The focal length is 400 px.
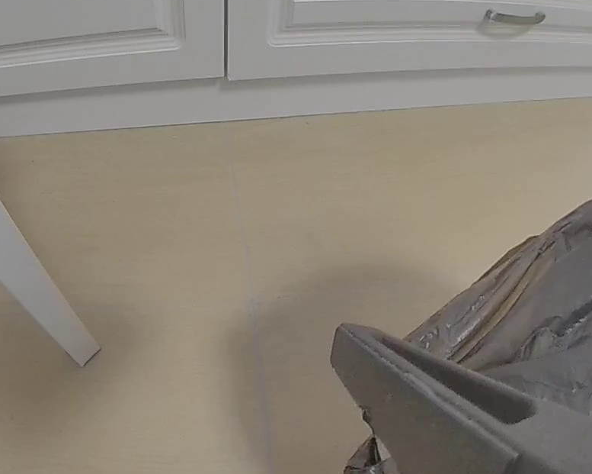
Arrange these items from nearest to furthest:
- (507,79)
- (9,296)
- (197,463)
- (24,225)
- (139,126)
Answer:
1. (197,463)
2. (9,296)
3. (24,225)
4. (139,126)
5. (507,79)

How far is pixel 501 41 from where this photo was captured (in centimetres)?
52.0

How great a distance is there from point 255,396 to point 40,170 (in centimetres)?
37.4

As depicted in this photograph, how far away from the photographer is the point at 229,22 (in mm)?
390

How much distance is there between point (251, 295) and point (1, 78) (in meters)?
0.391

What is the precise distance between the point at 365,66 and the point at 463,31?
14.7 centimetres

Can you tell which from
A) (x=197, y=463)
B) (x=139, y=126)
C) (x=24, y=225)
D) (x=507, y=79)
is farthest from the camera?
(x=507, y=79)

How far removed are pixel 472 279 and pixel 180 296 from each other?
0.322 meters

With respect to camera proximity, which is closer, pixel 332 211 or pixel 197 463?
pixel 197 463

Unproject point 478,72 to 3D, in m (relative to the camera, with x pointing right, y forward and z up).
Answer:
(0.288, 0.569, 0.227)

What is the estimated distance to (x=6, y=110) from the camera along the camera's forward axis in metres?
0.406

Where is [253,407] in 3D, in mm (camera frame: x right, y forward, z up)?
(-31, 356, -153)

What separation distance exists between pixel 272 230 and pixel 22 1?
378 mm

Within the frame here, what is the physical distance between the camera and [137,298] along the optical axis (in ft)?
1.255

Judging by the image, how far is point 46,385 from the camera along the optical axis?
0.318 m

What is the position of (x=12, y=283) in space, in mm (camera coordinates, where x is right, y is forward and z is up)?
(-155, 188, -35)

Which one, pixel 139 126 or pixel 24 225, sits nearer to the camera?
pixel 24 225

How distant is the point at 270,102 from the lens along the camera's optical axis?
20.35 inches

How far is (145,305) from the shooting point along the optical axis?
0.382 metres

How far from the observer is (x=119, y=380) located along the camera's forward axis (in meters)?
0.339

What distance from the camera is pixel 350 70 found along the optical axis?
0.496 meters

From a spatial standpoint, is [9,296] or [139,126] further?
[139,126]

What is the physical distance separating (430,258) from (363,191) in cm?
11.3
